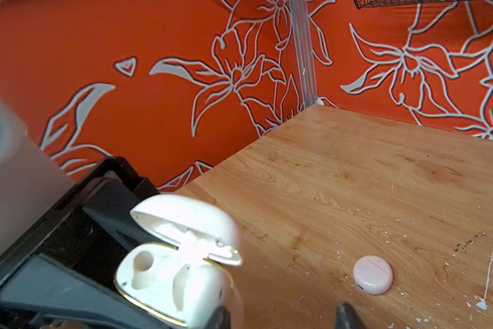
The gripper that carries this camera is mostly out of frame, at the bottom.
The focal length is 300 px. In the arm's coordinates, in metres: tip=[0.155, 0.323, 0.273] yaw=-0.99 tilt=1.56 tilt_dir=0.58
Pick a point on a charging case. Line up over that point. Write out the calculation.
Charging case: at (174, 278)
Where the gripper would land: below the image
Error right in the image ≈ -0.043 m
Error up in the image ≈ 0.019 m
Image right, in the arm's axes = (cos(yaw), sin(yaw)) = (cos(-0.99), sin(-0.99)) = (0.549, -0.836)
Image up, in the arm's axes = (-sin(yaw), cos(yaw)) = (0.836, 0.549)
Move = error right · image right + error up · image up = -0.043 · (0.549, -0.836) + 0.019 · (0.836, 0.549) = (-0.008, 0.046) m
Goal = tip + move = (0.155, 0.323) + (-0.008, 0.046) = (0.147, 0.369) m
Length of the move = √((-0.008)² + 0.046²) = 0.047 m
Lined up already (within 0.02 m)? 0.047 ≥ 0.02, so no
